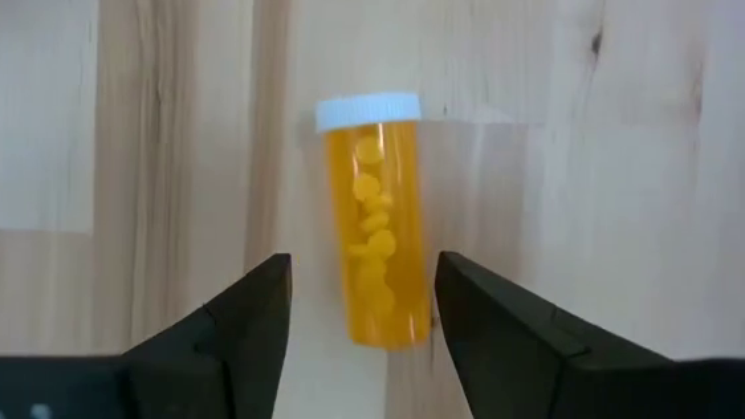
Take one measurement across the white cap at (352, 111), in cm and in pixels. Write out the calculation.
True span ≈ 2.9 cm
Endpoints: (316, 116), (419, 103)
Apparent span = sqrt((419 - 316)^2 + (116 - 103)^2) = 104 px
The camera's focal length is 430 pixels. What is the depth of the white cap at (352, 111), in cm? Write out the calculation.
Distance from the camera = focal length * true span / apparent span = 430 * 2.9 / 104 = 12.0 cm
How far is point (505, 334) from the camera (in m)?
0.072
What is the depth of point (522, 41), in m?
0.121
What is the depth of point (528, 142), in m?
0.123
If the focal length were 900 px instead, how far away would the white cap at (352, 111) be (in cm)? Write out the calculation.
Distance from the camera = focal length * true span / apparent span = 900 * 2.9 / 104 = 25.1 cm
